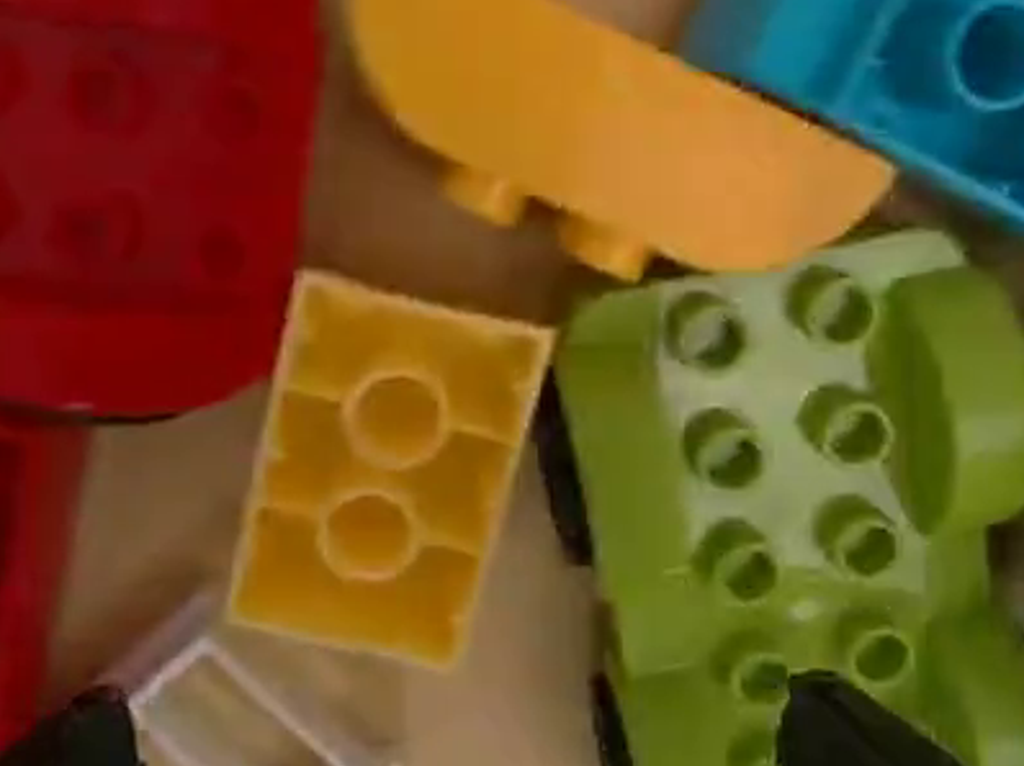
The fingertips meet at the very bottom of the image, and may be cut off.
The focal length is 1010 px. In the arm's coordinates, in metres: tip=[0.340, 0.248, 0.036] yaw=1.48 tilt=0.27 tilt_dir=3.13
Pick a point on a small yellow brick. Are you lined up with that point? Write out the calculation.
Small yellow brick: at (392, 469)
Where the gripper would land: (469, 582)
Gap right in the picture ≈ -0.009 m
Gap up in the picture ≈ 0.015 m
Picture right, in the arm's axes = (cos(yaw), sin(yaw)) = (cos(1.48), sin(1.48)) = (0.091, 0.996)
Picture up, in the arm's axes = (-sin(yaw), cos(yaw)) = (-0.996, 0.091)
Move = gap right × picture right + gap up × picture up = -0.009 × (0.091, 0.996) + 0.015 × (-0.996, 0.091) = (-0.016, -0.008) m
Goal = tip + move = (0.340, 0.248) + (-0.016, -0.008) = (0.324, 0.240) m
Distance to move = √((-0.016)² + (-0.008)²) = 0.018 m
Lined up (within 0.02 m)? 0.018 < 0.02, so yes
